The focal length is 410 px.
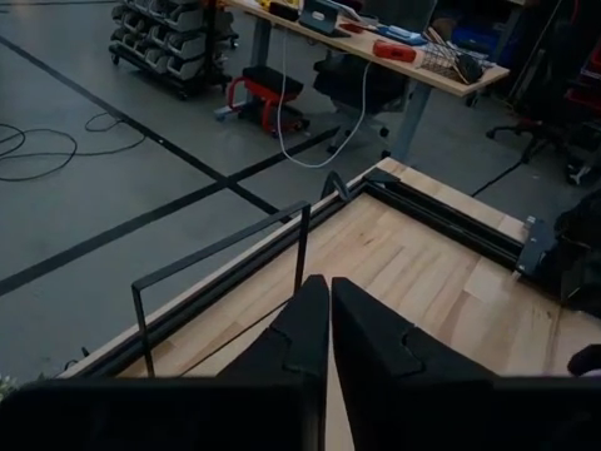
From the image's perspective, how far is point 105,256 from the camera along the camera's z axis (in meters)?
1.75

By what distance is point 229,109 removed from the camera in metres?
3.06

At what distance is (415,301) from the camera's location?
608mm

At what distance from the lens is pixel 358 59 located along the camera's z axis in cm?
270.5

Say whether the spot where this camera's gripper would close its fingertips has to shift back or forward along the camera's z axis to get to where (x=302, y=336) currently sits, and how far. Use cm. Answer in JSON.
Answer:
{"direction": "back", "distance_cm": 3.9}

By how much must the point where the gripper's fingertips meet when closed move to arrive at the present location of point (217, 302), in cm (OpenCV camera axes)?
(-11.8, 8.2, 42.5)

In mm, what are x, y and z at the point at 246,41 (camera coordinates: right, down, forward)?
(-538, -1806, 3987)

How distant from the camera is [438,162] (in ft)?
10.10

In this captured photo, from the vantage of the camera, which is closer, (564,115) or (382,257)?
(382,257)

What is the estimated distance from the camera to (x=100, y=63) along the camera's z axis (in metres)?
3.39

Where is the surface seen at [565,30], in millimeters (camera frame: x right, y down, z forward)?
(2055, -1510, 3164)

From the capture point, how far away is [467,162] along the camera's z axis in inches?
124.88

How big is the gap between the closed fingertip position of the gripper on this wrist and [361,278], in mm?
527

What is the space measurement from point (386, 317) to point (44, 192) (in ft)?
7.65

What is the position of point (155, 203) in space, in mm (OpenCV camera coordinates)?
(-755, -114, 2101)

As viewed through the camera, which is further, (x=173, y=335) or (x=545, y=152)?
(x=545, y=152)

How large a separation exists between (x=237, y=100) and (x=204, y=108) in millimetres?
259

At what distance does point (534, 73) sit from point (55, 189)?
3719mm

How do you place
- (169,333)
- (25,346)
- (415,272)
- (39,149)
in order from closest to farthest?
(169,333), (415,272), (25,346), (39,149)

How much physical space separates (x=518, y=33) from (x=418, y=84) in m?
2.60

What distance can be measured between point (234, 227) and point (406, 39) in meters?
1.48

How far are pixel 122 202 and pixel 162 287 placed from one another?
2.098 ft

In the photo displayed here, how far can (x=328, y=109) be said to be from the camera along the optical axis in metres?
3.45

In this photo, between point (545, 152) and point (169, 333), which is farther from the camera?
point (545, 152)

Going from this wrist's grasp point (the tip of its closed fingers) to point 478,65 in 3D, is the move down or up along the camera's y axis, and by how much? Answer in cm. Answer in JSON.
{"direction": "up", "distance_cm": 81.6}

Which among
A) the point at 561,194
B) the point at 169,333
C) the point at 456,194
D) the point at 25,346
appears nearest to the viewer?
the point at 169,333

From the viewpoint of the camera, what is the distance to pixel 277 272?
23.67 inches
